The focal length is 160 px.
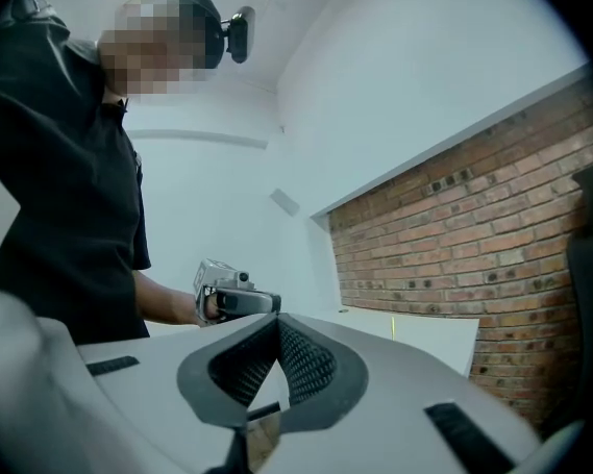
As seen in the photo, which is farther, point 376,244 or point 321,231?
point 321,231

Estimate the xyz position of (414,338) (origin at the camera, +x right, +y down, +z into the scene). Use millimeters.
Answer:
(449, 373, 460)

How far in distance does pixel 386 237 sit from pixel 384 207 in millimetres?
159

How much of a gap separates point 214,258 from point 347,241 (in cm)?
87.4

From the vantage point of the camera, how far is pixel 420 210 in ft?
2.11

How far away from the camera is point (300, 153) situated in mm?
1168

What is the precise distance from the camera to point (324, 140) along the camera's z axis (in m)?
0.94

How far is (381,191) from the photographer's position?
81.0 cm

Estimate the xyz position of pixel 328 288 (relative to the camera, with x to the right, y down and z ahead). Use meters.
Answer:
(0.230, 0.358, 1.071)

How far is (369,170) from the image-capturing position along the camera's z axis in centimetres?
70.9

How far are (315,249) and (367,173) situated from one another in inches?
23.24

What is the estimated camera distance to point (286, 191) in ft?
3.64

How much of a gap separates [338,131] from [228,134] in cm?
84.3

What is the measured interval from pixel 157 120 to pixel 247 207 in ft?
3.52

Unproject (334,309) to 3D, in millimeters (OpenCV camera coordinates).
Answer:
(262, 496, 1009)

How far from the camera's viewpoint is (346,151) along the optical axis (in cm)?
80.9

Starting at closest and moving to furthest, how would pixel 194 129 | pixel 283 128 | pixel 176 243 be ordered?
1. pixel 176 243
2. pixel 194 129
3. pixel 283 128

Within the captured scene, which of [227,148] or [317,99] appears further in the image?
[227,148]

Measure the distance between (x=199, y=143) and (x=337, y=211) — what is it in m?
1.18

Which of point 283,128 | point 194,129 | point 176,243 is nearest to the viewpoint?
point 176,243

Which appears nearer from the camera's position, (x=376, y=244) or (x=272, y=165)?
(x=376, y=244)

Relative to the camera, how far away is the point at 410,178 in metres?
0.67

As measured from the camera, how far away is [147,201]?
2.419ft
